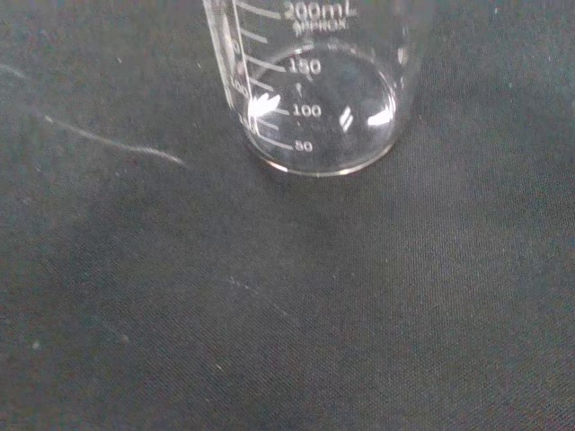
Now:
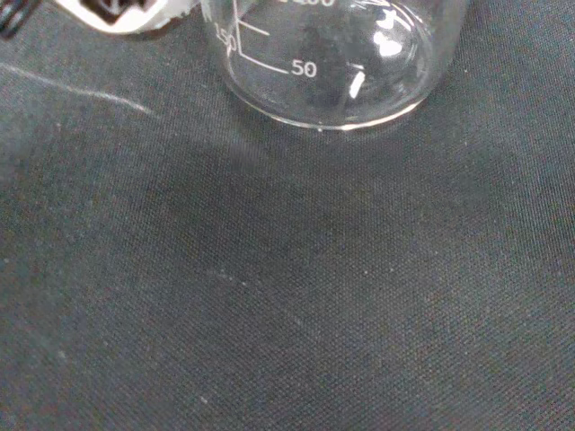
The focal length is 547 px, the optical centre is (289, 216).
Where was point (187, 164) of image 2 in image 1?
[208, 200]
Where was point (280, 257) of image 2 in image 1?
[273, 267]
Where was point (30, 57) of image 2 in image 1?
[95, 122]
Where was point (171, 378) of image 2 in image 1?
[196, 352]
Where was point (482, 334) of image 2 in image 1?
[415, 320]
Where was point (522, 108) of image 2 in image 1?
[463, 145]
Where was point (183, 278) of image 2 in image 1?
[205, 284]
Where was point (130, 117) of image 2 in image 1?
[168, 167]
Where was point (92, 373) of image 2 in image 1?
[145, 349]
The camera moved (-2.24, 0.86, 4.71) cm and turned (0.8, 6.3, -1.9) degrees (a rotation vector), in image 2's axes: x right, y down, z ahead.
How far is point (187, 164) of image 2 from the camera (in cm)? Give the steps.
Match in image 1: (208, 200)
Lens distortion: small
With the camera's turn undone = (208, 200) rotated by (-0.8, -6.3, 1.9) degrees = (146, 204)
Shift in x = 146 - 187 = -41 px
Pixels from centre = 146 - 289 = -143 px
Depth = (focal length * move right - pixels from centre * move ahead) / shift = (547 * (-2.24) - (-143) * 4.71) / (-41) = (-1225.28 - (-673.53)) / (-41) = -551.75 / (-41) = 13.5 cm
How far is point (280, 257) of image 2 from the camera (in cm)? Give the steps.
Match in image 1: (273, 267)
Lens distortion: small
With the camera's turn undone = (273, 267) rotated by (-0.8, -6.3, 1.9) degrees = (210, 274)
Shift in x = 210 - 280 = -70 px
Pixels from centre = 210 - 289 = -79 px
Depth = (focal length * move right - pixels from centre * move ahead) / shift = (547 * (-2.24) - (-79) * 4.71) / (-70) = (-1225.28 - (-372.09)) / (-70) = -853.19 / (-70) = 12.2 cm
